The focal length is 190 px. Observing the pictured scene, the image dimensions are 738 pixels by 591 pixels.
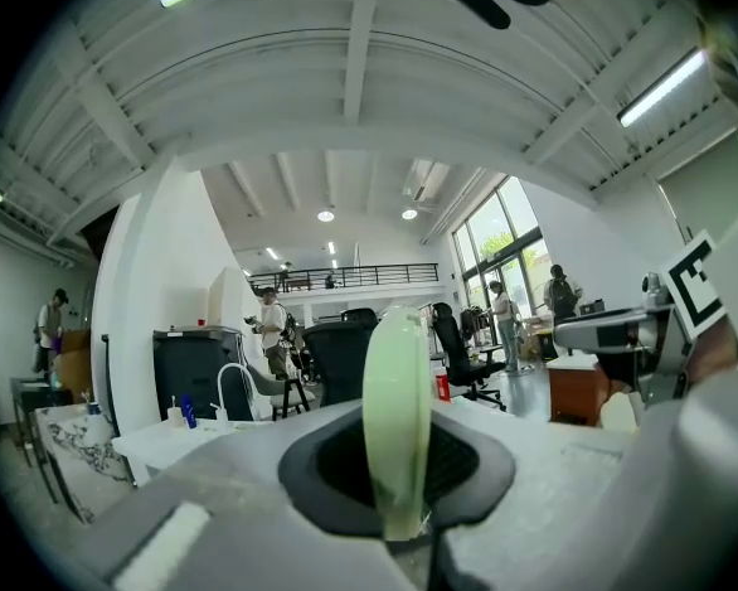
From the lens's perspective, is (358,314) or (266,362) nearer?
(358,314)

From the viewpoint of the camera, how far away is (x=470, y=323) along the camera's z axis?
494.3cm

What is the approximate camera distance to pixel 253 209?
18.823 ft

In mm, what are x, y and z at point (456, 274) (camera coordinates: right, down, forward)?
(2847, -711, 5776)

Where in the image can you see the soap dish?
[397, 400]

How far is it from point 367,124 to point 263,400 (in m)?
2.40

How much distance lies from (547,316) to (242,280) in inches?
197.99

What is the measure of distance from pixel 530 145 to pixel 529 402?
257.6cm

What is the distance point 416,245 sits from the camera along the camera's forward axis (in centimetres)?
685.5

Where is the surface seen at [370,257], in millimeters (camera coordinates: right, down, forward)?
(59, -1332, 6590)

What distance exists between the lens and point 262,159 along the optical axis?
428.6cm

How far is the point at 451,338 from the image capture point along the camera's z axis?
1.59 m

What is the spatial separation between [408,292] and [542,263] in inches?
159.61

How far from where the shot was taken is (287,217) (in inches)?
248.51

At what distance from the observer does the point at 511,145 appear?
51.53 inches

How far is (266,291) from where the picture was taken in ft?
8.30

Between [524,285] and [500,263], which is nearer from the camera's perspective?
[524,285]
